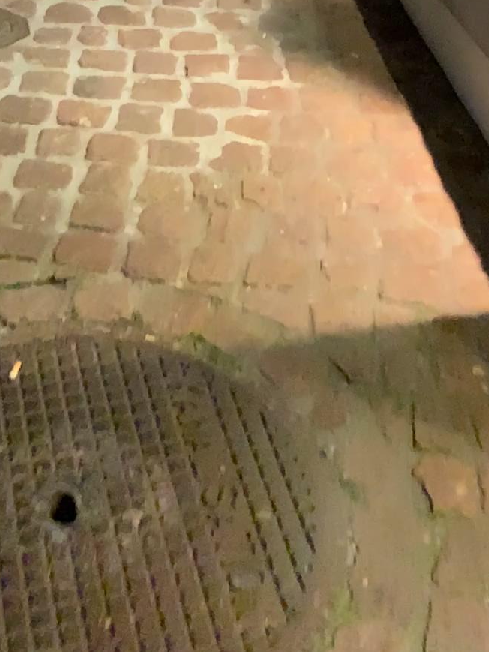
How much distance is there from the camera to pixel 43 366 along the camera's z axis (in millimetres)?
1775

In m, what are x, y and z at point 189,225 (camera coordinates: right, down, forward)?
(-0.10, -0.17, 2.06)

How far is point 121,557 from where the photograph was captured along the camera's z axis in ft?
4.96

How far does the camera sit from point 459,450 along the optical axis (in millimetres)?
1701

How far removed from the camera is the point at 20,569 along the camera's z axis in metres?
1.49

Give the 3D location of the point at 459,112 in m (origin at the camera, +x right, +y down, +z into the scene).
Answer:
(0.43, -0.43, 2.41)

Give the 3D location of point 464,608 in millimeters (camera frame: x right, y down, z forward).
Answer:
(268, 342, 1496)

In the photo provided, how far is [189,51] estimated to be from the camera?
253cm

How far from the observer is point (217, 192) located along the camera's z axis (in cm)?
214

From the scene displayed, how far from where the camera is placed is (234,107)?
2.37m

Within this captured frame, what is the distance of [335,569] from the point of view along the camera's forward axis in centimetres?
153

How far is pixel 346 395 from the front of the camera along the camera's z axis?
1777 millimetres
